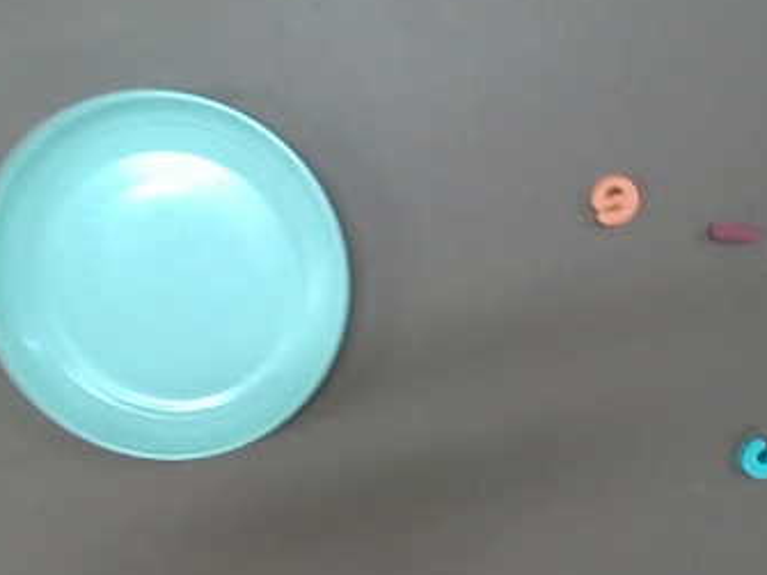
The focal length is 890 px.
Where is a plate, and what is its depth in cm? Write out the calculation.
Location: (163, 264)
Edge pixels: (25, 139), (297, 411)
Span in the image = sqrt((297 - 25)^2 + (411 - 139)^2) = 385 px
Physical span: about 20.1 cm
Depth = focal length * physical span / span in the image = 890 * 20.1 / 385 = 46.5 cm
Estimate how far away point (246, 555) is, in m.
0.535
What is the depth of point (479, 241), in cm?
49.7
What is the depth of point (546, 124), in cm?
48.4
